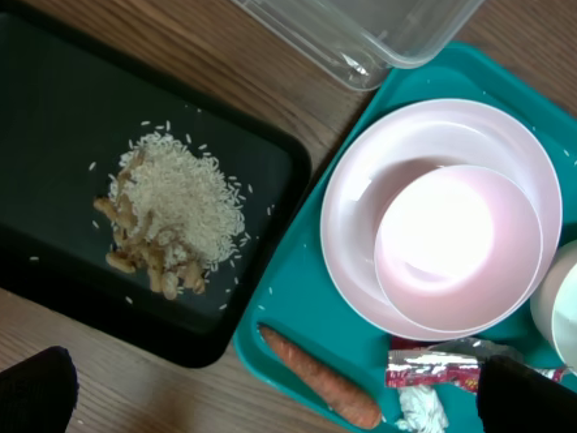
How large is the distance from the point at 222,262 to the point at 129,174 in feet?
0.323

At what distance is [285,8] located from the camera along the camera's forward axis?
1.022ft

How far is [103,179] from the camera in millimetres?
323

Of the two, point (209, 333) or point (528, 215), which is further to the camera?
point (209, 333)

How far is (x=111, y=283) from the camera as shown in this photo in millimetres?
337

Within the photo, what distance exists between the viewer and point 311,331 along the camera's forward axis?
354 mm

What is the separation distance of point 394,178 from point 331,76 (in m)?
0.092

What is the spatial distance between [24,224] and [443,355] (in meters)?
0.345

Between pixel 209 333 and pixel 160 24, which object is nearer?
pixel 160 24

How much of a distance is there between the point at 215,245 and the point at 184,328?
0.076 m

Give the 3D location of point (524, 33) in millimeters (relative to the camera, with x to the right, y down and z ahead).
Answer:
(182, -141, 329)

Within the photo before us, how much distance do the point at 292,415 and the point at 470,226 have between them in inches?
8.64

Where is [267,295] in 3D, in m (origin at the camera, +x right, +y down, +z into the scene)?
(-0.017, 0.065, 0.347)

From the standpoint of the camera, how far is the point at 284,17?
0.313m

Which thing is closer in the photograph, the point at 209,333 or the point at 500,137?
the point at 500,137

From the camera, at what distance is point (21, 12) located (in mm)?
297

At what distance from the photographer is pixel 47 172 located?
1.052 ft

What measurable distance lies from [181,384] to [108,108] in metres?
0.232

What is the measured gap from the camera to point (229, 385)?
35.9cm

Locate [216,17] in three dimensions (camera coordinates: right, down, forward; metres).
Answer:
(-0.053, -0.147, 0.313)

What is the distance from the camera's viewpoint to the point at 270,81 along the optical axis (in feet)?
1.060
